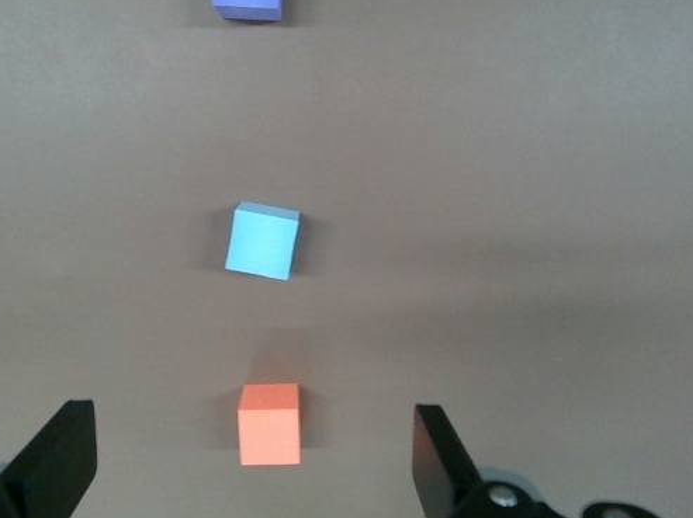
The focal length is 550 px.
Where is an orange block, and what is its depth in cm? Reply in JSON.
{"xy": [269, 406], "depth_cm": 56.5}
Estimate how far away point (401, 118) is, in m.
0.56
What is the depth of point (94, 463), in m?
0.15
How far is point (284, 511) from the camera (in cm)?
63.6
